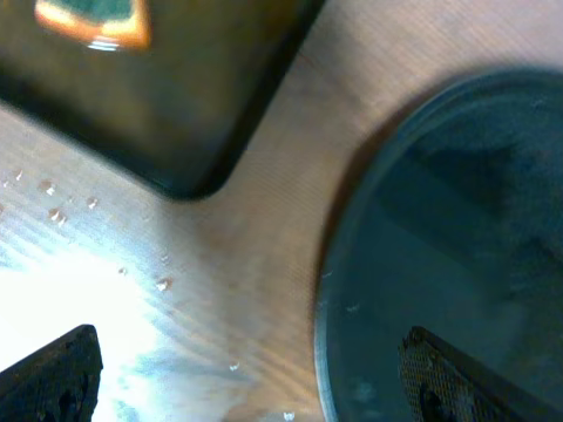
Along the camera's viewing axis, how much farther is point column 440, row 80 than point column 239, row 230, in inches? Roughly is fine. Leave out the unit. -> 2
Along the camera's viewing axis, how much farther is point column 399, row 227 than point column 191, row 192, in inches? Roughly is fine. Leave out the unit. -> 2
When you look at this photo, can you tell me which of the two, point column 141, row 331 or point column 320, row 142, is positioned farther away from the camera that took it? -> point column 320, row 142
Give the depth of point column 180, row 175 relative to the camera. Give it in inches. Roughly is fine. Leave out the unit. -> 9
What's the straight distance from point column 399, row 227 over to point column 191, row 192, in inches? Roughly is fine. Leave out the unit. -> 6
